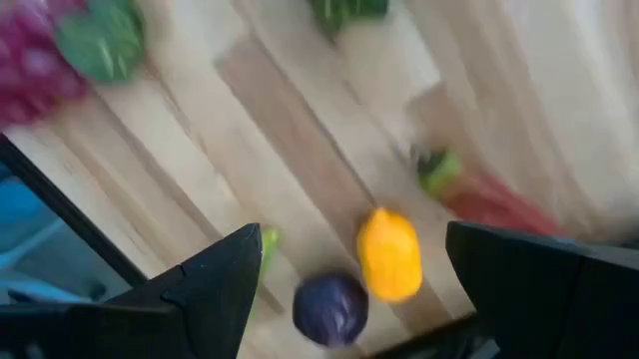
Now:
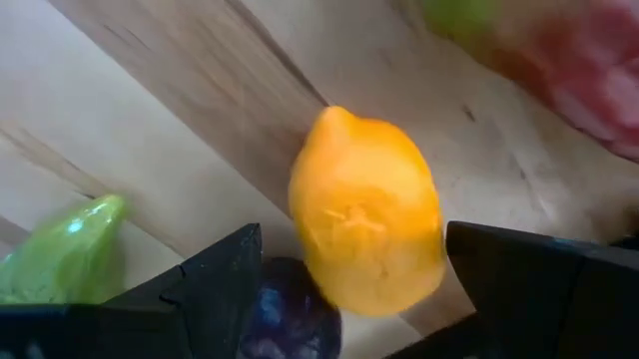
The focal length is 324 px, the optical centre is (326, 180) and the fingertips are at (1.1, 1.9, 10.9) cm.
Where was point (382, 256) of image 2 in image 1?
[394, 271]
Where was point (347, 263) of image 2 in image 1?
[381, 274]
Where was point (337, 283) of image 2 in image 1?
[374, 281]
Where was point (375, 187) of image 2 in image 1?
[394, 242]
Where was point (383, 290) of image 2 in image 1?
[393, 287]
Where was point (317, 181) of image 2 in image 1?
[372, 241]
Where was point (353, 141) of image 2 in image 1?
[387, 224]
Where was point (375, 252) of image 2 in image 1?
[391, 269]
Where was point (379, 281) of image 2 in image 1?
[392, 282]
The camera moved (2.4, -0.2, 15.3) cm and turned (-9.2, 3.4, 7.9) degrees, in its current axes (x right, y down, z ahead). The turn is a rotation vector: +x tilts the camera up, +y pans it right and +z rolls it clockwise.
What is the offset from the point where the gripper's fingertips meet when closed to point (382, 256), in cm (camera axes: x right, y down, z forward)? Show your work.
In image 1: (394, 271)
Lens distortion: small
Without the rotation = (394, 271) rotated by (9.2, -3.4, -7.9) degrees = (380, 208)
Disparity in y = 208 - 256 = -48 px
Pixels from centre = 208 - 180 = 28 px
Depth = (focal length * move down - pixels from centre * move ahead) / disparity = (324 * (-0.2) - 28 * 15.3) / (-48) = (-64.8 - 428.4) / (-48) = -493.2 / (-48) = 10.3 cm
Right of the camera = (x - centre x) * depth / focal length = (382 - 326) * 10.3 / 324 = 1.8 cm
Down from the camera = (y - centre y) * depth / focal length = (256 - 180) * 10.3 / 324 = 2.4 cm
From the fingertips = (right, down, depth) - fingertips = (1.8, 2.4, 10.3) - (1.1, 1.9, 10.9) = (0.7, 0.5, -0.6) cm
Is that point where the fingertips would close? yes
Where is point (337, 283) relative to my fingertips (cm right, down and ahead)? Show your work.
In image 1: (374, 281)
Lens distortion: small
Without the rotation = (374, 281) rotated by (9.2, -3.4, -7.9) degrees = (363, 220)
Disparity in y = 220 - 283 = -63 px
Pixels from centre = 220 - 180 = 40 px
Depth = (focal length * move down - pixels from centre * move ahead) / disparity = (324 * (-0.2) - 40 * 15.3) / (-63) = (-64.8 - 612) / (-63) = -676.8 / (-63) = 10.7 cm
Right of the camera = (x - centre x) * depth / focal length = (337 - 326) * 10.7 / 324 = 0.4 cm
Down from the camera = (y - centre y) * depth / focal length = (283 - 180) * 10.7 / 324 = 3.4 cm
From the fingertips = (right, down, depth) - fingertips = (0.4, 3.4, 10.7) - (1.1, 1.9, 10.9) = (-0.7, 1.5, -0.2) cm
Is that point where the fingertips would close? maybe
